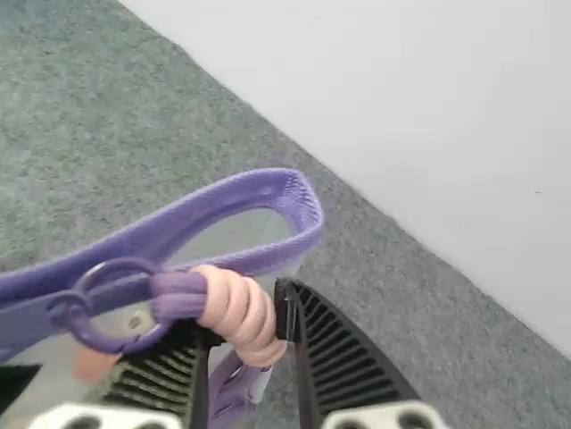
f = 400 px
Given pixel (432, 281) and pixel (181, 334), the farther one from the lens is pixel (432, 281).
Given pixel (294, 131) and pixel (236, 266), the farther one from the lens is pixel (294, 131).
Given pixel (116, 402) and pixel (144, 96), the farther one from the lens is pixel (144, 96).
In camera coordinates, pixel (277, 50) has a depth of 40.7 cm.
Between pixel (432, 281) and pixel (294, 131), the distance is 22.2 cm.
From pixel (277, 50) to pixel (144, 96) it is 14.2 cm.
